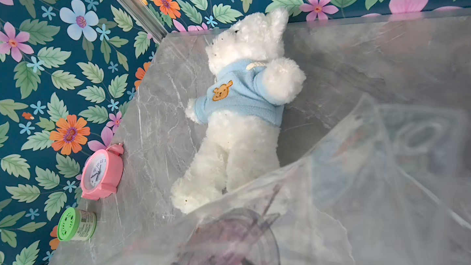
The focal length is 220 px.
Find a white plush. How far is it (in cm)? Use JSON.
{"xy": [235, 155], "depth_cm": 28.1}
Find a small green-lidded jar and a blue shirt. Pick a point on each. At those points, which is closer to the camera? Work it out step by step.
Small green-lidded jar: pixel (76, 223), depth: about 48.6 cm
Blue shirt: pixel (238, 94), depth: about 29.7 cm
Depths: 29.7 < 48.6
Closer: blue shirt
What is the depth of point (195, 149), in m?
0.435
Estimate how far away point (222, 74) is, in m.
0.331
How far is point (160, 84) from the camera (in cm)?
58.5
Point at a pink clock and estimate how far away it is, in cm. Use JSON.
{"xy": [102, 170], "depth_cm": 51.7}
